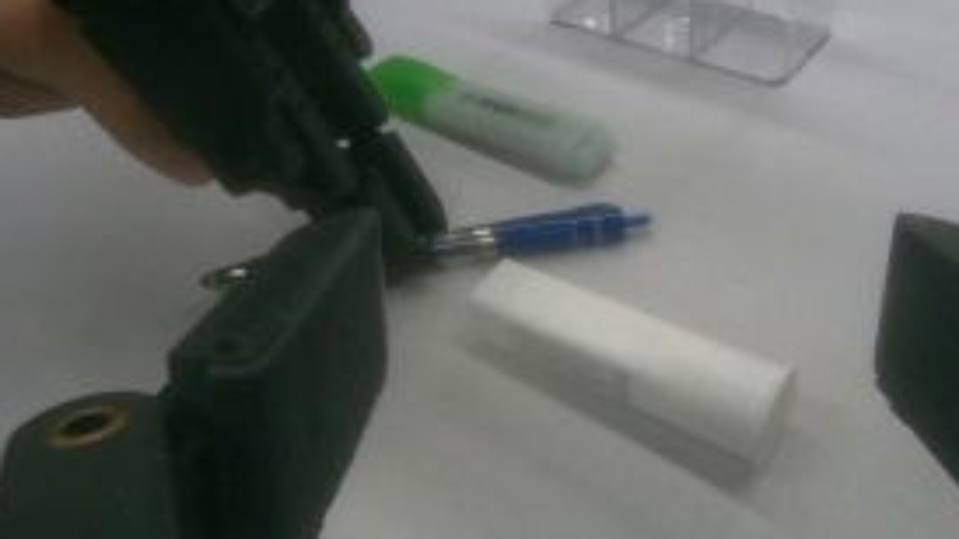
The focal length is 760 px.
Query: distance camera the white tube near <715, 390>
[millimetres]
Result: 182
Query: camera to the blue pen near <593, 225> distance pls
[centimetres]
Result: 25.5
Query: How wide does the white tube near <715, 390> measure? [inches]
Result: 0.9
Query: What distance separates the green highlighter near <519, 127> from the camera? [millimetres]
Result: 291
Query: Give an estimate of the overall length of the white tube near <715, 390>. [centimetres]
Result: 8.7
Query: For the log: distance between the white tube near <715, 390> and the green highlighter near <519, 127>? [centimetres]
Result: 14.2
